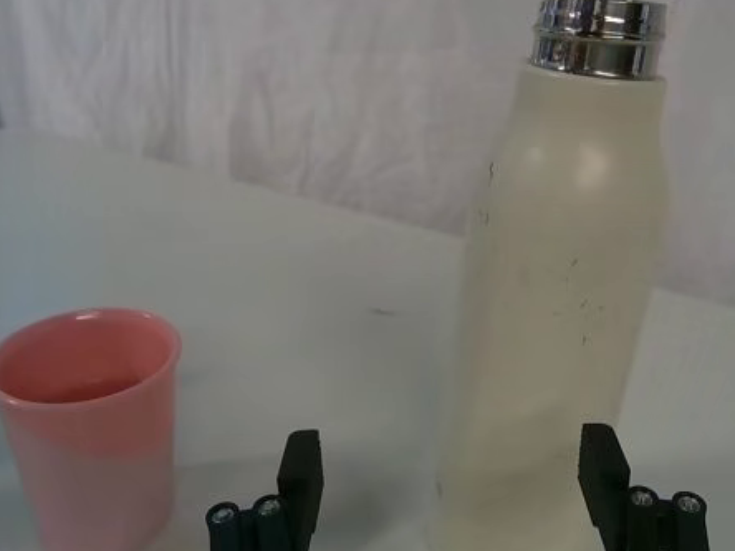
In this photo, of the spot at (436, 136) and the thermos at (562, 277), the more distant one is the spot at (436, 136).
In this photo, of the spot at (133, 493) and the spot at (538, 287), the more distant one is the spot at (133, 493).
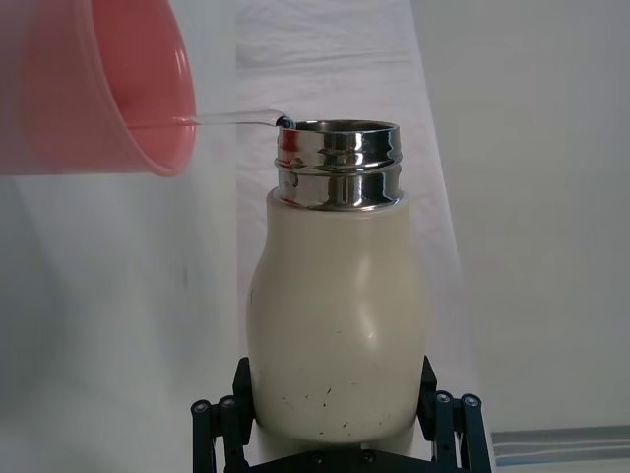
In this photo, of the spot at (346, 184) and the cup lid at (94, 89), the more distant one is the spot at (346, 184).
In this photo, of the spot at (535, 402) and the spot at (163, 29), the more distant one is the spot at (535, 402).
